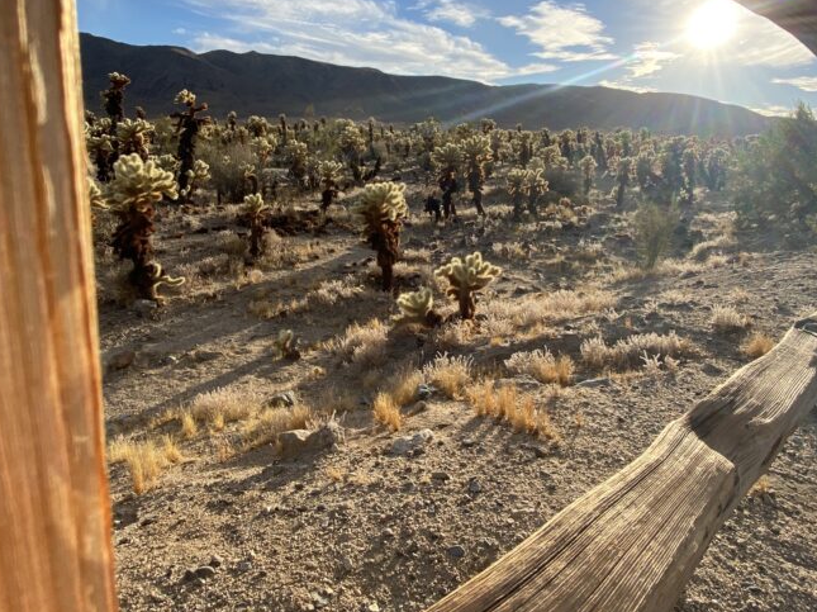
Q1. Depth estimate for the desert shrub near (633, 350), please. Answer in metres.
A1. Maybe 4.7 metres.

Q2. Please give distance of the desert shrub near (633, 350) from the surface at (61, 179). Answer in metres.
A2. roughly 4.2 metres

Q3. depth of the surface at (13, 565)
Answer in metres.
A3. Approximately 1.2 metres.

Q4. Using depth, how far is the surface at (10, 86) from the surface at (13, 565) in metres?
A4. ~0.8 metres

